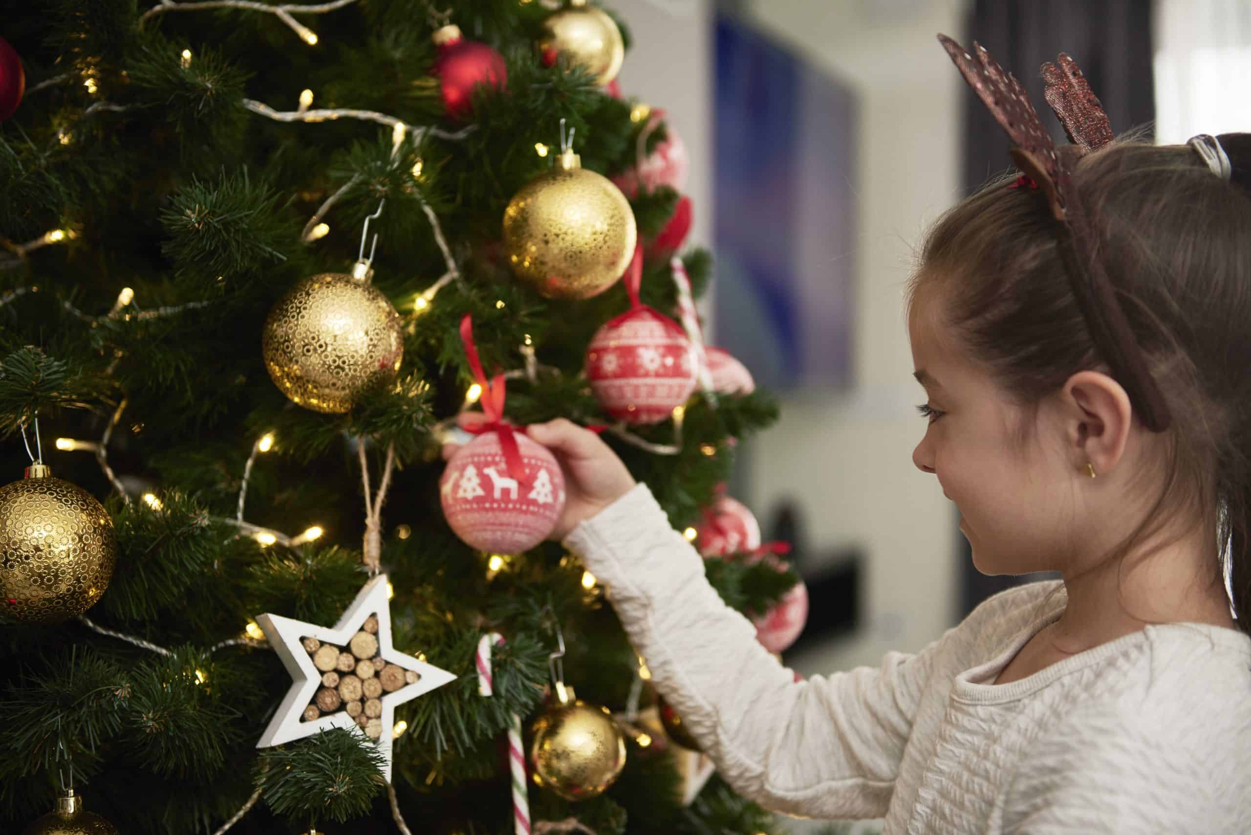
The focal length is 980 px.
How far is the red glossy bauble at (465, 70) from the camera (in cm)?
72.7
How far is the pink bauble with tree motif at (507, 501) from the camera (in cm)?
66.2
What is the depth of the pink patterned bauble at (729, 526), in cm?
99.1
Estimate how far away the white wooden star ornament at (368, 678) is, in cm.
60.0
